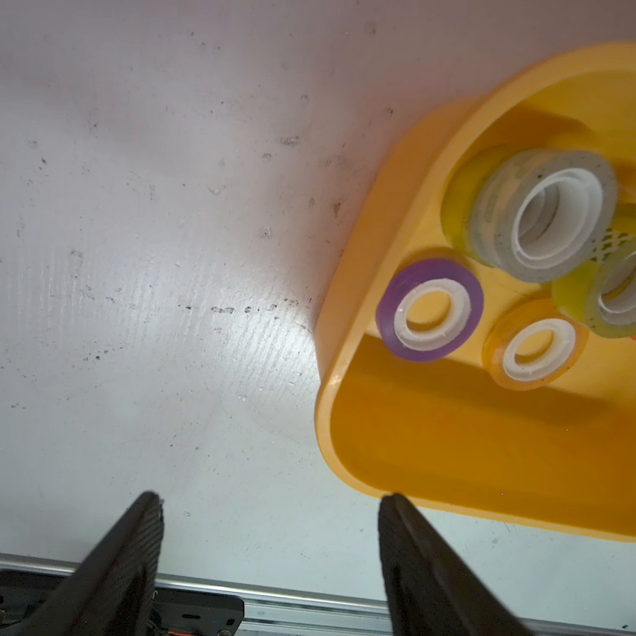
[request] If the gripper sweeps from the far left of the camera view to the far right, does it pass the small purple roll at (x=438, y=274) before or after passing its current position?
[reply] after
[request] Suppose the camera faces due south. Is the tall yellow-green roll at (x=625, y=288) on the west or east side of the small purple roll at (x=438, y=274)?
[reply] west
